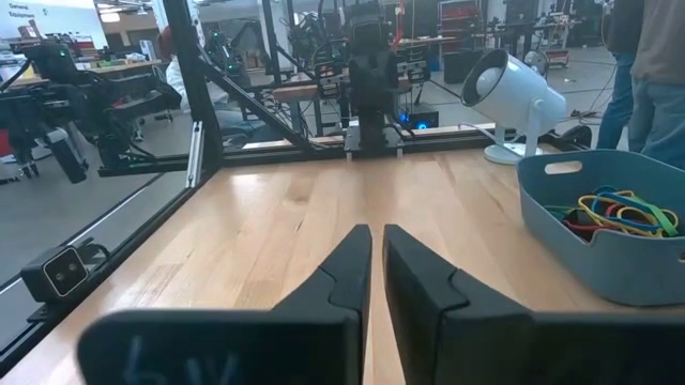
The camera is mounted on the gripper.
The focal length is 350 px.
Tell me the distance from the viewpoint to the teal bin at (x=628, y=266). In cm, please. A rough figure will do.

28

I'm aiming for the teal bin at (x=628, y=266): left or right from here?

right

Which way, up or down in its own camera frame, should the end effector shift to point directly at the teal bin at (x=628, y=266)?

down

